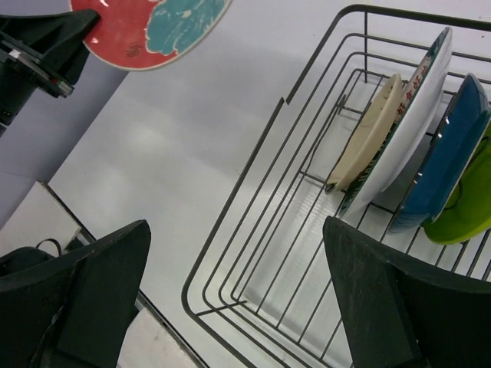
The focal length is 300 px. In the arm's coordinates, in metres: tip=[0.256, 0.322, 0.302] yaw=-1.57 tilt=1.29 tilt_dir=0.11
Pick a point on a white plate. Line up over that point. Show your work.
White plate: pixel (422, 93)
Spot straight below the gripper: (318, 276)
Gap right in the image ≈ 0.113 m
Gap up in the image ≈ 0.101 m
Image right, in the arm's axes = (cos(yaw), sin(yaw)) = (cos(-1.57), sin(-1.57)) = (0.001, -1.000)
Image up, in the arm's axes = (-sin(yaw), cos(yaw)) = (1.000, 0.001)
Move = gap right · image right + gap up · image up = 0.113 · (0.001, -1.000) + 0.101 · (1.000, 0.001) = (0.101, -0.113) m
Goal = tip + move = (0.256, 0.322) + (0.101, -0.113) = (0.357, 0.209) m
Length of the move = √(0.101² + (-0.113)²) = 0.152 m
Lined up to begin with (within 0.02 m)? 0.152 ≥ 0.02, so no
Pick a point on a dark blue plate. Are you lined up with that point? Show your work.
Dark blue plate: pixel (462, 126)
Spot straight below the gripper: (318, 276)
Gap right in the image ≈ 0.147 m
Gap up in the image ≈ 0.096 m
Image right, in the arm's axes = (cos(yaw), sin(yaw)) = (cos(-1.57), sin(-1.57)) = (0.001, -1.000)
Image up, in the arm's axes = (-sin(yaw), cos(yaw)) = (1.000, 0.001)
Move = gap right · image right + gap up · image up = 0.147 · (0.001, -1.000) + 0.096 · (1.000, 0.001) = (0.096, -0.147) m
Goal = tip + move = (0.256, 0.322) + (0.096, -0.147) = (0.352, 0.175) m
Length of the move = √(0.096² + (-0.147)²) = 0.176 m
Lined up (within 0.02 m)? 0.176 ≥ 0.02, so no
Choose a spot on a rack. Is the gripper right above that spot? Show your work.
Rack: pixel (258, 290)
Spot straight below the gripper: (318, 276)
Gap right in the image ≈ -0.080 m
Gap up in the image ≈ -0.014 m
Image right, in the arm's axes = (cos(yaw), sin(yaw)) = (cos(-1.57), sin(-1.57)) = (0.001, -1.000)
Image up, in the arm's axes = (-sin(yaw), cos(yaw)) = (1.000, 0.001)
Move = gap right · image right + gap up · image up = -0.080 · (0.001, -1.000) + (-0.014) · (1.000, 0.001) = (-0.014, 0.080) m
Goal = tip + move = (0.256, 0.322) + (-0.014, 0.080) = (0.242, 0.402) m
Length of the move = √((-0.014)² + 0.080²) = 0.081 m
Lined up (within 0.02 m)? 0.081 ≥ 0.02, so no
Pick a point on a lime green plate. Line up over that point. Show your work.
Lime green plate: pixel (466, 216)
Spot straight below the gripper: (318, 276)
Gap right in the image ≈ 0.148 m
Gap up in the image ≈ 0.036 m
Image right, in the arm's axes = (cos(yaw), sin(yaw)) = (cos(-1.57), sin(-1.57)) = (0.001, -1.000)
Image up, in the arm's axes = (-sin(yaw), cos(yaw)) = (1.000, 0.001)
Move = gap right · image right + gap up · image up = 0.148 · (0.001, -1.000) + 0.036 · (1.000, 0.001) = (0.036, -0.148) m
Goal = tip + move = (0.256, 0.322) + (0.036, -0.148) = (0.292, 0.174) m
Length of the move = √(0.036² + (-0.148)²) = 0.152 m
Lined up to begin with (within 0.02 m)? 0.152 ≥ 0.02, so no
